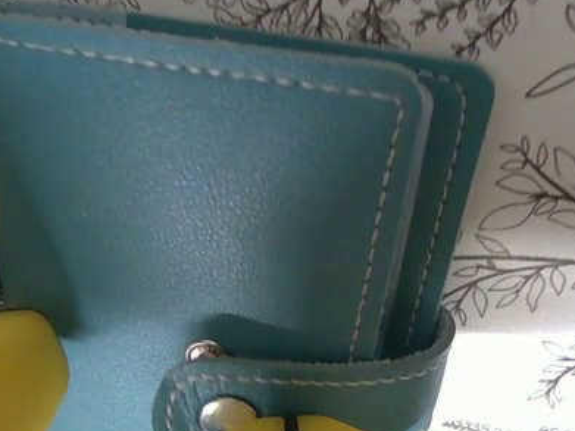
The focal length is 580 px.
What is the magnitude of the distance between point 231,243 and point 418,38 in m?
0.041

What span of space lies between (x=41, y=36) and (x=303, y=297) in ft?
0.172

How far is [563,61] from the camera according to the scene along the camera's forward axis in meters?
0.083

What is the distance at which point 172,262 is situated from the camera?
8.8cm

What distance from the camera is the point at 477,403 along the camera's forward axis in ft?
0.367

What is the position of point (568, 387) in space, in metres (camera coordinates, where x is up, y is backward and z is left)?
(-0.032, -0.105, -0.052)

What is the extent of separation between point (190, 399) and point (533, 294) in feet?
0.200

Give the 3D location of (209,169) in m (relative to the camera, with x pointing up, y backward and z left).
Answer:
(0.006, -0.080, 0.011)

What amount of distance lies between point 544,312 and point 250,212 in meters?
0.056

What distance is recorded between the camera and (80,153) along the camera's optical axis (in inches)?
3.33

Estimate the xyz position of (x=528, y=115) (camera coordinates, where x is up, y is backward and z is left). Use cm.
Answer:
(1.5, -8.7, -3.6)

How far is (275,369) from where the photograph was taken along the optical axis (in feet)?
0.289

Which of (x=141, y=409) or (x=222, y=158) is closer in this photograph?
(x=222, y=158)

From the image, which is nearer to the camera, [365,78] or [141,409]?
[365,78]

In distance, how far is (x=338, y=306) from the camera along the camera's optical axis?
0.086 meters

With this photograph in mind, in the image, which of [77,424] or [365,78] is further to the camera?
[77,424]

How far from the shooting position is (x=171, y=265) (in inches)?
3.48

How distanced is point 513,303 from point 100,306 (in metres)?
0.071

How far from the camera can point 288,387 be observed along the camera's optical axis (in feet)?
0.290

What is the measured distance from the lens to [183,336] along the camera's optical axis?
3.69 inches

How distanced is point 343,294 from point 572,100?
4.4 cm
